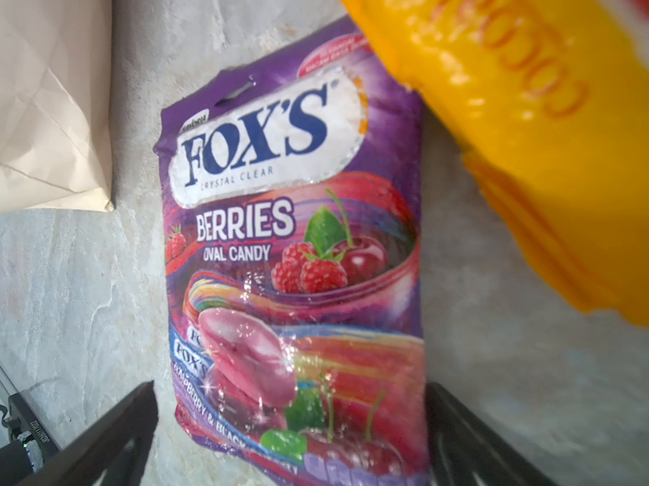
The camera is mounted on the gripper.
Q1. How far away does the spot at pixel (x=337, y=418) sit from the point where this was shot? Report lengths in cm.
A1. about 8.5 cm

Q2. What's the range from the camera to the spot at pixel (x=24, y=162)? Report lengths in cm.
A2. about 12.4 cm

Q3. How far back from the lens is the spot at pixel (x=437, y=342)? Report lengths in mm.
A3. about 99 mm

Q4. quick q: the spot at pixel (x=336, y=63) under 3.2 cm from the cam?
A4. no

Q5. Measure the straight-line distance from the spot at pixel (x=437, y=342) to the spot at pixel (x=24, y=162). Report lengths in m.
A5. about 0.208 m

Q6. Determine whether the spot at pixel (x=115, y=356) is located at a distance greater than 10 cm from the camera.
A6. yes

